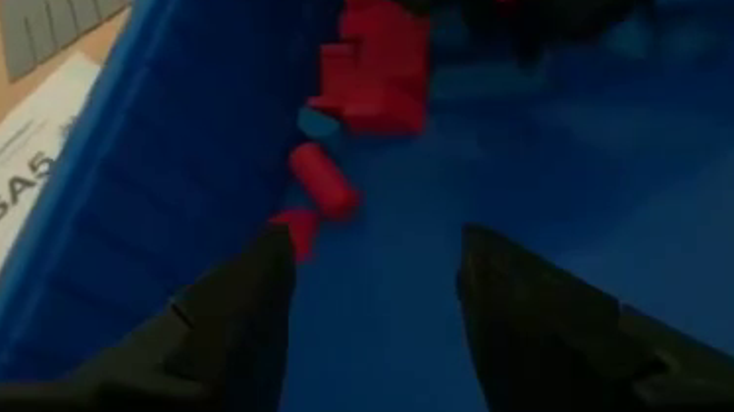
Q1. Depth estimate for the blue bin @ x=165, y=177, please.
A1. 377mm.

Q2. Determine the left-right offset of the blue bin @ x=165, y=177 from the fingertips.
A2. Left 105mm.

